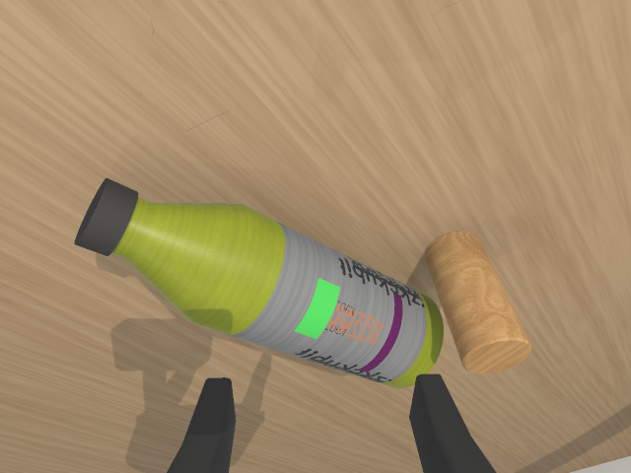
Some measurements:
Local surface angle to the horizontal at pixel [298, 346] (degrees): 5
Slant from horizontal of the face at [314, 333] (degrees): 18
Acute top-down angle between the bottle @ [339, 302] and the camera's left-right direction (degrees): 39
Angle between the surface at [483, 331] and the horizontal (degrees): 90
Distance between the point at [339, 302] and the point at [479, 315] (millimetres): 69
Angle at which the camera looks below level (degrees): 44
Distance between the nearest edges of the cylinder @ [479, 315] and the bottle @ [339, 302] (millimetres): 7
